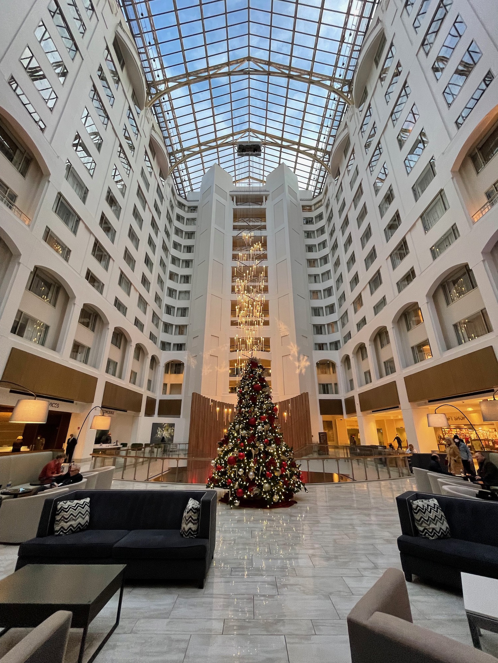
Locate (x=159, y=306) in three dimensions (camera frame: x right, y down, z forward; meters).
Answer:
(-9.01, -2.51, 29.56)

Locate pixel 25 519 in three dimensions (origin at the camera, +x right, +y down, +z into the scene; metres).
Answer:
(-3.67, 3.10, 4.84)

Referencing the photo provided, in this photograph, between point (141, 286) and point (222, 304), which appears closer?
point (141, 286)

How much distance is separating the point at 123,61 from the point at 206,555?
98.3 feet

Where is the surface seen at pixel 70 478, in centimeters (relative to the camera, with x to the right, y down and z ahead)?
(-379, 314, 627)

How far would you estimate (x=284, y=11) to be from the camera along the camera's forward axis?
2222 cm

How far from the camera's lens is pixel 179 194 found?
37.9 m

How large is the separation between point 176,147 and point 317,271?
20524mm

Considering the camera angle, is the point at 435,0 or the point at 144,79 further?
the point at 144,79

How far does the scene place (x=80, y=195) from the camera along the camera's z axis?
53.5 feet

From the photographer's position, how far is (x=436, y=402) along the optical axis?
1525 centimetres

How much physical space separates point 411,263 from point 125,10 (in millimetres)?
26409

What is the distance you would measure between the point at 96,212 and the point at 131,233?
18.4 ft

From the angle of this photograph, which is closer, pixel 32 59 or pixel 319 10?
pixel 32 59

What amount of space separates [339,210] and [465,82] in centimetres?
1697

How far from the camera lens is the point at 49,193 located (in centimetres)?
1333

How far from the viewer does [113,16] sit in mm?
19125

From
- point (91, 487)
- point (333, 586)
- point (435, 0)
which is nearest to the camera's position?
point (333, 586)

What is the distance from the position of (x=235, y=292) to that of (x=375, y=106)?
18677 mm

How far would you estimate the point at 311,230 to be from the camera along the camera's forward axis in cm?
3497

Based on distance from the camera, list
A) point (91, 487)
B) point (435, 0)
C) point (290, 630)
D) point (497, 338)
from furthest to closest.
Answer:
point (435, 0), point (497, 338), point (91, 487), point (290, 630)

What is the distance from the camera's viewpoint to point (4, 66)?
10812 millimetres

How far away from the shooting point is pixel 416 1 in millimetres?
16016
